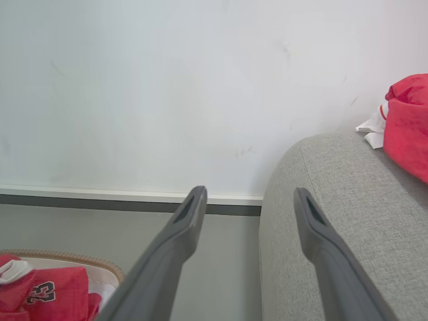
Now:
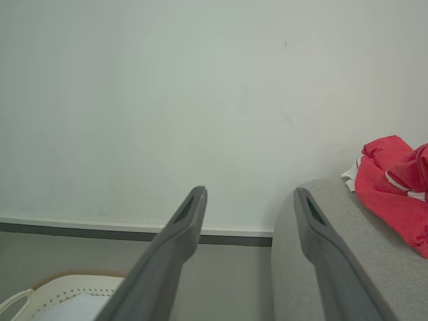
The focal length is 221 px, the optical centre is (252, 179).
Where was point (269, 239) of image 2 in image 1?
[258, 207]
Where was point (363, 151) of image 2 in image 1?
[388, 95]
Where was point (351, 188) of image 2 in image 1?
[375, 144]
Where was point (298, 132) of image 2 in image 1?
[298, 69]
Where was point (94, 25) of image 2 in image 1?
out of view
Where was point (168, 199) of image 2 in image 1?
[132, 160]
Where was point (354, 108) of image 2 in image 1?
[377, 36]
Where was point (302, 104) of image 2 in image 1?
[306, 27]
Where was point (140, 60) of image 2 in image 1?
out of view
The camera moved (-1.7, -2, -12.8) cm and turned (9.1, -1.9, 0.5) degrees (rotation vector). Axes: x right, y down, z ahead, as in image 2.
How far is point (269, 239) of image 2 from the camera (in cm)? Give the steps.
Match in image 1: (258, 207)
Lens distortion: small
Without the rotation = (258, 207) rotated by (-9.1, 1.9, -0.5) degrees = (266, 244)
Parallax in y = 244 - 239 = 5 px, too small to triangulate
Depth by eye: about 73.4 cm
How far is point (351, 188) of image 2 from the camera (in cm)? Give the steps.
Match in image 1: (375, 144)
Lens distortion: small
Without the rotation = (375, 144) rotated by (-9.1, 1.9, -0.5) degrees = (383, 178)
Parallax in x = 383 - 351 = 32 px
Pixels from centre = 383 - 252 = 131 px
Depth = (focal length * move right - pixels from centre * move ahead) / parallax = (221 * (-1.7) - 131 * (-12.8)) / 32 = (-375.7 - (-1676.8)) / 32 = 1301.1 / 32 = 40.7 cm
